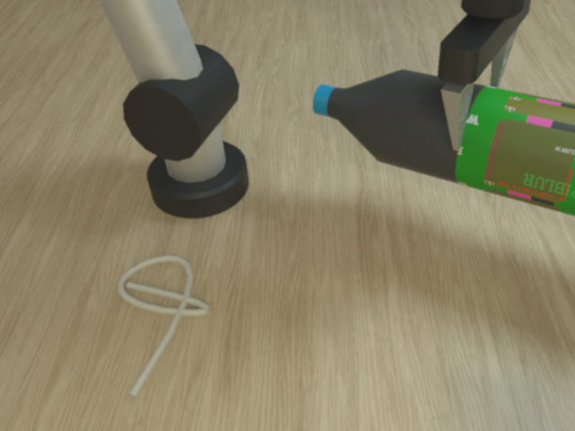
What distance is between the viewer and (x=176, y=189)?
2.117 ft

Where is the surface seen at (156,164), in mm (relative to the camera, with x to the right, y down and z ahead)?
(-146, -57, 682)

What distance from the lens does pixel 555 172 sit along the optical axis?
1.511 ft

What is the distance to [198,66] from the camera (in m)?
0.594

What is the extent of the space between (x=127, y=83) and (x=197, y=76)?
349mm

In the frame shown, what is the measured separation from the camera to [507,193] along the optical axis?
0.500 metres

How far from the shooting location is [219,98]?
0.610m

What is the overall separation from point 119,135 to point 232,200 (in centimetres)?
22.8

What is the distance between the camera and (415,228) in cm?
62.7

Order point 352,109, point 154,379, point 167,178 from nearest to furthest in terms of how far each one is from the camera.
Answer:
1. point 154,379
2. point 352,109
3. point 167,178

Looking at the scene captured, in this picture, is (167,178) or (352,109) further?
(167,178)

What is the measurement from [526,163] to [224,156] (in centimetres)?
32.6

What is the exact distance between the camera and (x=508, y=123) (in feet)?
1.563

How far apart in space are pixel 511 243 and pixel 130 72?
0.618 meters

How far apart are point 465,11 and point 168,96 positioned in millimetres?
273

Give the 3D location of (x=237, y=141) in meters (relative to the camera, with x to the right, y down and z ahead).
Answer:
(-0.063, -0.094, 0.769)

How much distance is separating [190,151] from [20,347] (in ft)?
0.777

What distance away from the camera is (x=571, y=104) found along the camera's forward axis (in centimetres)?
47.7

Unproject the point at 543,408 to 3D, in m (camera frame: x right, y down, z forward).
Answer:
(0.198, 0.149, 0.465)

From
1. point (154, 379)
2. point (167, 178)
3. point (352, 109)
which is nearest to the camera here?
point (154, 379)

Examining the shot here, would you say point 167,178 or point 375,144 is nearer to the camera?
point 375,144

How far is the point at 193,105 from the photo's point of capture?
1.883ft
